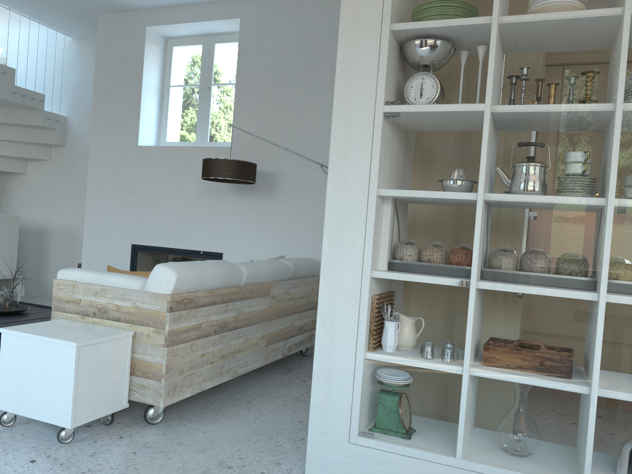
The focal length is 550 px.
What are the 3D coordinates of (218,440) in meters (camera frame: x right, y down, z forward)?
(-0.49, 0.98, 2.74)

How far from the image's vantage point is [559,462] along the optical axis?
2008mm

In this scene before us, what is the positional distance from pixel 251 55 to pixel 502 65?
11.6ft

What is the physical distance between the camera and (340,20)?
234 cm

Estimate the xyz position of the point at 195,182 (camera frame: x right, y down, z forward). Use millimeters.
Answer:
(-1184, -601, 5398)

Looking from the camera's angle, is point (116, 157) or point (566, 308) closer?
point (566, 308)

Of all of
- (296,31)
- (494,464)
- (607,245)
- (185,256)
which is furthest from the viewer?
(185,256)

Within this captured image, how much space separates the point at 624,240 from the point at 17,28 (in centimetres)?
770

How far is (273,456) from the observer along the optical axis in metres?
2.59

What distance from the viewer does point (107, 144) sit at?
5835mm

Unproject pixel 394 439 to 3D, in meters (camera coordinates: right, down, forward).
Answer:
(0.32, 0.80, 2.25)

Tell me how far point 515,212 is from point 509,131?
12.3 inches

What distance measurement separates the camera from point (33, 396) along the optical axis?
2582 millimetres

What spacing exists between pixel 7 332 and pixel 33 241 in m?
4.83

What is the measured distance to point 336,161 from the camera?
2.34m

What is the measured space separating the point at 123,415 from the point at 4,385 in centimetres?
62

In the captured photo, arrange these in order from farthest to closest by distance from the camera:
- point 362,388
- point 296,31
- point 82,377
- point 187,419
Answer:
1. point 296,31
2. point 187,419
3. point 82,377
4. point 362,388

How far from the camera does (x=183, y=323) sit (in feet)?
9.43

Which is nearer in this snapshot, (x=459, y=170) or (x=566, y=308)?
(x=566, y=308)

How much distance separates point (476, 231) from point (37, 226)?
6371 mm

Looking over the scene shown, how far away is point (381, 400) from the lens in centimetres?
227

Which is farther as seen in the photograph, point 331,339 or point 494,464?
point 331,339

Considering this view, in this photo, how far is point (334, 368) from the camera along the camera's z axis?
2332mm
